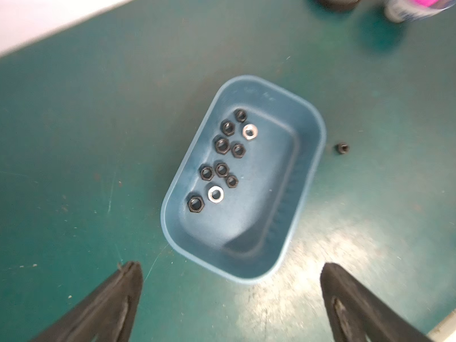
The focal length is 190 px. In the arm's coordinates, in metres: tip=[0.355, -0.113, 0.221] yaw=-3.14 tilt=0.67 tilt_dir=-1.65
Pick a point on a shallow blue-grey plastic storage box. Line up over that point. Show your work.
Shallow blue-grey plastic storage box: at (233, 238)
Where the gripper would land: (223, 229)
Offset right in the picture ≈ 0.016 m
Offset up in the picture ≈ -0.013 m
Picture right, in the arm's axes = (cos(yaw), sin(yaw)) = (cos(-3.14), sin(-3.14)) = (-1.000, -0.002)
Picture up, in the arm's axes = (-sin(yaw), cos(yaw)) = (0.002, -1.000)
Move = offset right × picture right + offset up × picture up = 0.016 × (-1.000, -0.002) + (-0.013) × (0.002, -1.000) = (-0.016, 0.013) m
Target = tip + move = (0.355, -0.113) + (-0.016, 0.013) = (0.339, -0.100) m
Distance to move = √((-0.016)² + 0.013²) = 0.021 m
Already lined up (within 0.02 m)? 0.021 ≥ 0.02, so no
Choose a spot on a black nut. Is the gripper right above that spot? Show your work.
Black nut: at (195, 203)
Where the gripper would land: (223, 229)
Offset right in the picture ≈ -0.043 m
Offset up in the picture ≈ 0.036 m
Picture right, in the arm's axes = (cos(yaw), sin(yaw)) = (cos(-3.14), sin(-3.14)) = (-1.000, -0.002)
Picture up, in the arm's axes = (-sin(yaw), cos(yaw)) = (0.002, -1.000)
Move = offset right × picture right + offset up × picture up = -0.043 × (-1.000, -0.002) + 0.036 × (0.002, -1.000) = (0.043, -0.036) m
Target = tip + move = (0.355, -0.113) + (0.043, -0.036) = (0.398, -0.149) m
Distance to move = √(0.043² + (-0.036)²) = 0.056 m
Lined up (within 0.02 m)? 0.056 ≥ 0.02, so no
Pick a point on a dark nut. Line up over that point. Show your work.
Dark nut: at (239, 150)
Where the gripper would land: (223, 229)
Offset right in the picture ≈ 0.025 m
Offset up in the picture ≈ 0.117 m
Picture right, in the arm's axes = (cos(yaw), sin(yaw)) = (cos(-3.14), sin(-3.14)) = (-1.000, -0.002)
Picture up, in the arm's axes = (-sin(yaw), cos(yaw)) = (0.002, -1.000)
Move = offset right × picture right + offset up × picture up = 0.025 × (-1.000, -0.002) + 0.117 × (0.002, -1.000) = (-0.025, -0.117) m
Target = tip + move = (0.355, -0.113) + (-0.025, -0.117) = (0.330, -0.230) m
Distance to move = √((-0.025)² + (-0.117)²) = 0.120 m
Already lined up (within 0.02 m)? 0.120 ≥ 0.02, so no
